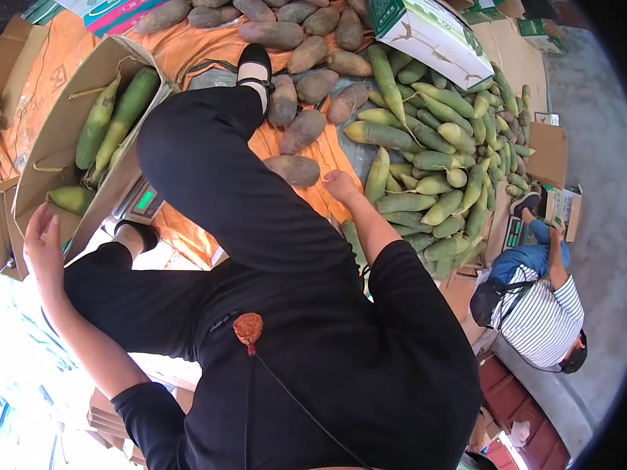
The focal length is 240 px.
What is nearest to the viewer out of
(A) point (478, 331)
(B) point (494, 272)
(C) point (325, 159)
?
(C) point (325, 159)

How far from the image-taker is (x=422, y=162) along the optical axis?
2.044 ft

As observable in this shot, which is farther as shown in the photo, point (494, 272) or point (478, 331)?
point (478, 331)

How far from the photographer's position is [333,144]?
666mm

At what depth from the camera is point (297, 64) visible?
502 millimetres

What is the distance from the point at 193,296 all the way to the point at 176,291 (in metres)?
0.03

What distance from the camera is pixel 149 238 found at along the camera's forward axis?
554mm

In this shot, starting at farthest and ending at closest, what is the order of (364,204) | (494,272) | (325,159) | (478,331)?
(478,331) > (494,272) > (325,159) > (364,204)

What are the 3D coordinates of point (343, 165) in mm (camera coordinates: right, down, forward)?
(93, -205, 687)

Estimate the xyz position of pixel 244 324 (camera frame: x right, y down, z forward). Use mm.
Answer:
(-78, 104, 257)

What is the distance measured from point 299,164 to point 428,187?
39.6 centimetres

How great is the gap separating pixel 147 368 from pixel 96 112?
1.01 metres

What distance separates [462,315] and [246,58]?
1718 mm

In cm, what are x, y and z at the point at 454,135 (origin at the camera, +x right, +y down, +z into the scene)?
(41.5, -27.9, 56.2)

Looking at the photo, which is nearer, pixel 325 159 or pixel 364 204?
pixel 364 204

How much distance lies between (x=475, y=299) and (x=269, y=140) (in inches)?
39.65

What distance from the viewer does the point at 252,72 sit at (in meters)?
0.48

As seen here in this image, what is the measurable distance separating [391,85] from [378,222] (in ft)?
1.41

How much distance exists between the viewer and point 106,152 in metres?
0.32

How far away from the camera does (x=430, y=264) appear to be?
2.832 feet

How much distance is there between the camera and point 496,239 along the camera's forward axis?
1.18m

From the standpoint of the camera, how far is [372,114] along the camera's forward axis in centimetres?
63.1

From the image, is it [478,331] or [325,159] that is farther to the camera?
[478,331]
